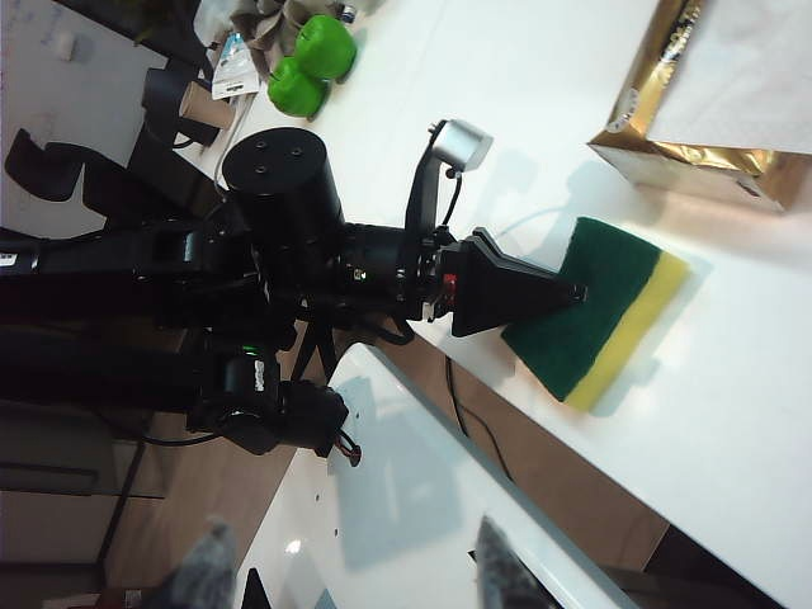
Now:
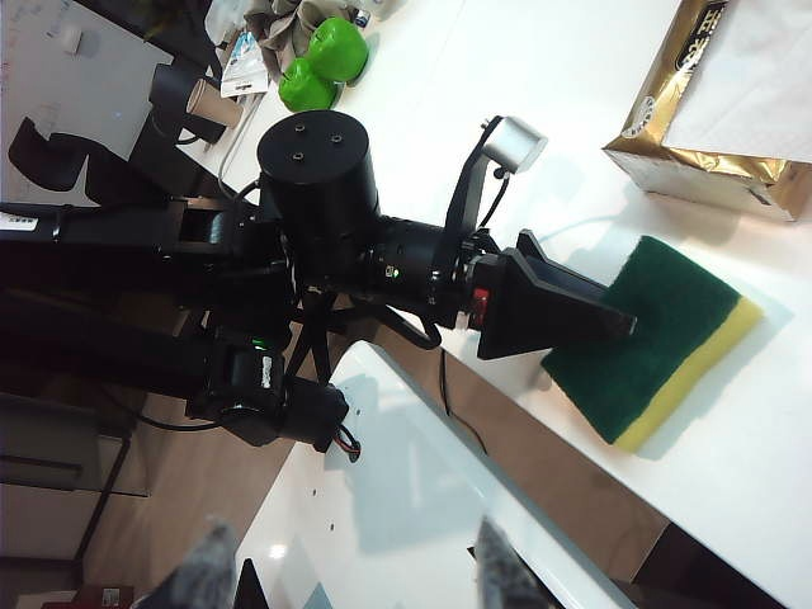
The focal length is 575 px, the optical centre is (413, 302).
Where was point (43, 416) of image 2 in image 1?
[57, 423]
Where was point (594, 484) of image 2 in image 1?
hidden
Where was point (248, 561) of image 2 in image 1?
[253, 570]
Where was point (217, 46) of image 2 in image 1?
[207, 47]
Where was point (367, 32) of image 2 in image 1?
[354, 28]
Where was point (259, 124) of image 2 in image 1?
[250, 125]
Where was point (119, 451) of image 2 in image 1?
[135, 454]
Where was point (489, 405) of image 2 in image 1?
[496, 396]
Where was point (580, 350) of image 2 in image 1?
moved
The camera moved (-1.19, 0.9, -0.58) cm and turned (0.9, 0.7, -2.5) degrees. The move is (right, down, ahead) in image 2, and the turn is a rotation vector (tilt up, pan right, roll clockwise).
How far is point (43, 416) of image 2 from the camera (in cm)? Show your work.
In image 1: (57, 423)
Lens distortion: small
Corrected for the turn = (57, 423) rotated by (-0.9, -0.7, 2.5) degrees = (41, 417)
Parallax in x = 41 - 43 = -2 px, too small to triangulate
Estimated depth ~ 357.3 cm
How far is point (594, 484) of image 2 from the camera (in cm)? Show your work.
In image 1: hidden, so can't triangulate
Estimated depth ~ 124.5 cm
